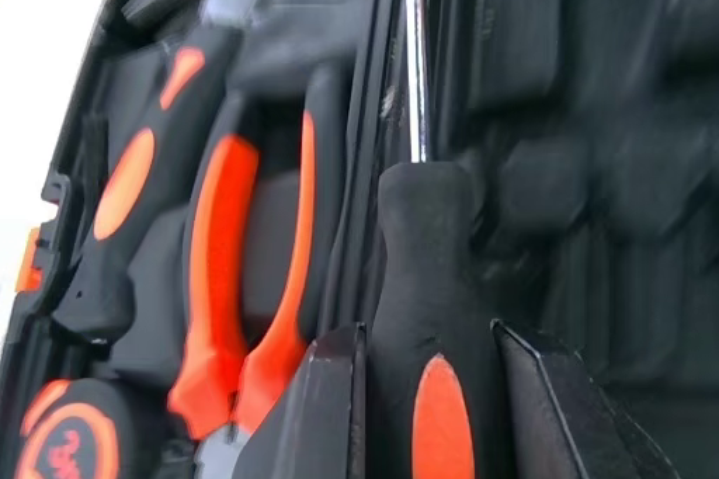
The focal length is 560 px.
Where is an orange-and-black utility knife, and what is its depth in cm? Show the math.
Position in the image: (152, 177)
Opposite edges: (81, 335), (222, 25)
Span in the image = sqrt((222 - 81)**2 + (335 - 25)**2) = 341 px
Physical span ~ 11.2 cm
Depth = focal length * physical span / span in the image = 560 * 11.2 / 341 = 18.4 cm
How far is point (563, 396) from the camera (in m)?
0.08
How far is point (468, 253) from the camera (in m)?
0.11
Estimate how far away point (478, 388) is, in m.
0.09
